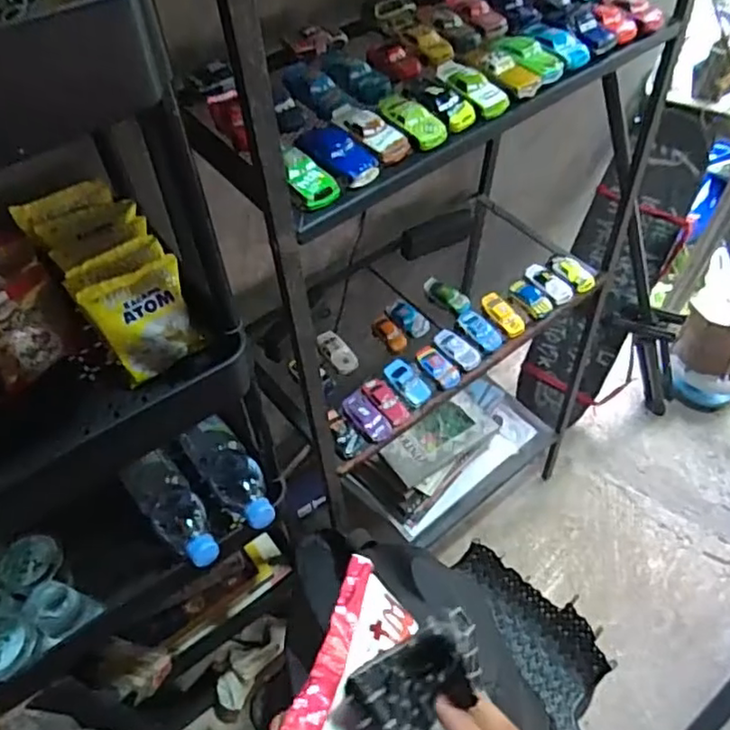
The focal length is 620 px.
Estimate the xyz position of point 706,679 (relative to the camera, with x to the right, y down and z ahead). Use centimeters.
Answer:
(69.7, 64.4, 125.2)

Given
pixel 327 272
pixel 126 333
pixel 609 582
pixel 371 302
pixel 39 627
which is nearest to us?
pixel 126 333

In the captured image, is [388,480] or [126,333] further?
[388,480]

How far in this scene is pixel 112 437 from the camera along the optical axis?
2.613 feet

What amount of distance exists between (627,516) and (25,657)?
4.112ft

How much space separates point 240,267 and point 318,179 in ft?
1.417

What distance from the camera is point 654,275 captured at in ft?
4.808

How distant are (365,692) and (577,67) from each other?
63.5cm

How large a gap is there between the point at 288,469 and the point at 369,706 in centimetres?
96.5

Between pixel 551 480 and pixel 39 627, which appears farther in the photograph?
pixel 551 480

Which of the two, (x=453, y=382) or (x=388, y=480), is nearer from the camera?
(x=453, y=382)

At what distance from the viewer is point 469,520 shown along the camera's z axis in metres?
1.391

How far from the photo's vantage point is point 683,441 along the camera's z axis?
1.591 meters

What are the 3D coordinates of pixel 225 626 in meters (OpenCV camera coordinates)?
(-0.227, 0.426, 0.993)

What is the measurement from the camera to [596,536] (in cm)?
142.5

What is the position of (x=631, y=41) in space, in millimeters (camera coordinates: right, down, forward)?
(295, -359, 693)

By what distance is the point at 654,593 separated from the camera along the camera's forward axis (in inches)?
53.18

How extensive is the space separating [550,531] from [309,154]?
1.167 metres

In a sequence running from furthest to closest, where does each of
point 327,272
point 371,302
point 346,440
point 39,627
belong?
point 371,302
point 327,272
point 346,440
point 39,627

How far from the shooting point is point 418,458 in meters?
1.205

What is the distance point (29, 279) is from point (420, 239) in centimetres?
60.5

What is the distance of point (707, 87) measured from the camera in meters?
1.252

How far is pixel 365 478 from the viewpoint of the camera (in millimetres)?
1238
